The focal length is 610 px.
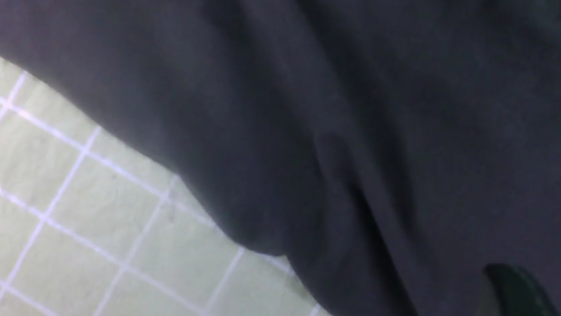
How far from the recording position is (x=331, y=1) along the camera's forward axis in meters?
0.30

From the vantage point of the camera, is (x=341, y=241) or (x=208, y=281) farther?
(x=208, y=281)

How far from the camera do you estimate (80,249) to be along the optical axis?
1.056 feet

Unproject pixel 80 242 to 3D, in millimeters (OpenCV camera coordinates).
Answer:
(-101, 43, 322)

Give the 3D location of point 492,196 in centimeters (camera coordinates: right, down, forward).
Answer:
(10.1, 1.9, 28.9)

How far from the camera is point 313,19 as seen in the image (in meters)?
0.30

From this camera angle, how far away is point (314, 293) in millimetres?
278

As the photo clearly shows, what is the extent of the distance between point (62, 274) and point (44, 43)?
0.12 meters

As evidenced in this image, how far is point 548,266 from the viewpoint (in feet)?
0.95

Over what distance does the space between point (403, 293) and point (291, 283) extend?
2.25 inches

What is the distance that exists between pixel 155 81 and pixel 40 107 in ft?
0.25

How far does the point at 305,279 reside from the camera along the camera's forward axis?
27.5cm

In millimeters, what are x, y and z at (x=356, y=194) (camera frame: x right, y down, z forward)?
(34, 17, 276)

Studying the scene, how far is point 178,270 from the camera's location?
31.5cm

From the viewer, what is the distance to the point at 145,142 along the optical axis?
0.968ft

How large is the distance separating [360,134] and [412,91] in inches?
1.43

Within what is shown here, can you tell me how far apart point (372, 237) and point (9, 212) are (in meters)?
0.19

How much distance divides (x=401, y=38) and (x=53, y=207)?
19.5 cm

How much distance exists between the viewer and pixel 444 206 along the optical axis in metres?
0.28
